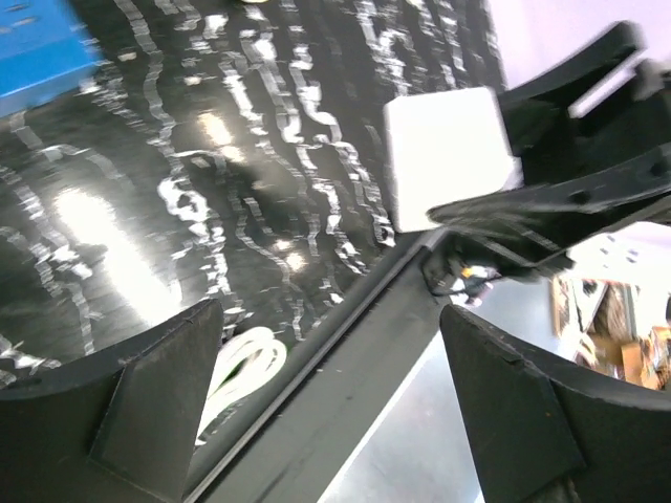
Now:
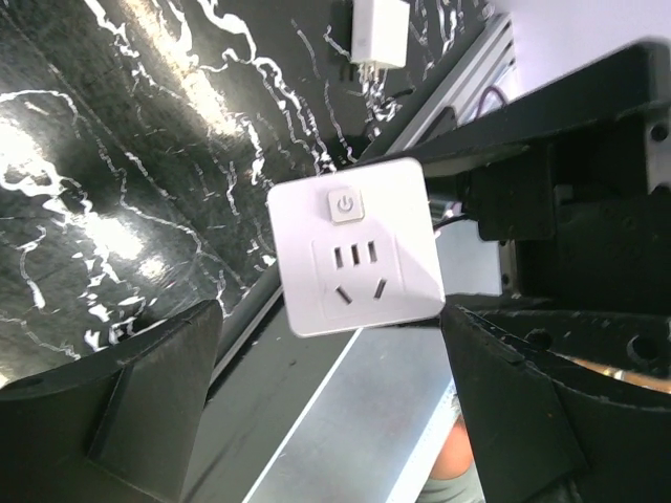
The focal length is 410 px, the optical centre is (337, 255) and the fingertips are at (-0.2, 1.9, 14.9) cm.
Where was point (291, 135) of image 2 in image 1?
[358, 200]
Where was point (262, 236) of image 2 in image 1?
[334, 277]
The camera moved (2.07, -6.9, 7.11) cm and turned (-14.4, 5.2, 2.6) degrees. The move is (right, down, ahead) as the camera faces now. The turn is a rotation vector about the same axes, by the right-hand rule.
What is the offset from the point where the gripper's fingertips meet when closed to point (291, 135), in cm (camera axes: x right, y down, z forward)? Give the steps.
Match in image 1: (358, 200)
Lens distortion: small
Without the rotation = (358, 200) rotated by (14.4, -5.2, -2.6) degrees = (316, 89)
Shift in y = 89 - 135 = -46 px
Pixels from centre = 89 - 255 = -166 px
Depth = (focal length × move down - pixels from centre × move ahead) / shift = (410 × (-6.9) - (-166) × 7.11) / (-46) = (-2829 - (-1180.26)) / (-46) = -1648.74 / (-46) = 35.8 cm
Right of the camera = (x - centre x) × depth / focal length = (291 - 337) × 35.8 / 410 = -4.0 cm
Down from the camera = (y - centre y) × depth / focal length = (135 - 255) × 35.8 / 410 = -10.5 cm
Offset = (right, down, depth) - fingertips = (-4.0, -10.5, 35.8) - (-0.2, 1.9, 14.9) = (-3.8, -12.4, 20.9) cm
If I closed now, would that point be between the fingertips? no
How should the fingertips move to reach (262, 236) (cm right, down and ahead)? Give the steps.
Match in image 1: (334, 277)
Lens distortion: small
Without the rotation = (334, 277) rotated by (14.4, -5.2, -2.6) degrees = (295, 174)
Shift in y = 174 - 236 = -62 px
Pixels from centre = 174 - 255 = -81 px
Depth = (focal length × move down - pixels from centre × move ahead) / shift = (410 × (-6.9) - (-81) × 7.11) / (-62) = (-2829 - (-575.91)) / (-62) = -2253.09 / (-62) = 36.3 cm
Right of the camera = (x - centre x) × depth / focal length = (262 - 337) × 36.3 / 410 = -6.6 cm
Down from the camera = (y - centre y) × depth / focal length = (236 - 255) × 36.3 / 410 = -1.7 cm
Offset = (right, down, depth) - fingertips = (-6.6, -1.7, 36.3) - (-0.2, 1.9, 14.9) = (-6.4, -3.6, 21.4) cm
If I closed now, would that point be between the fingertips? no
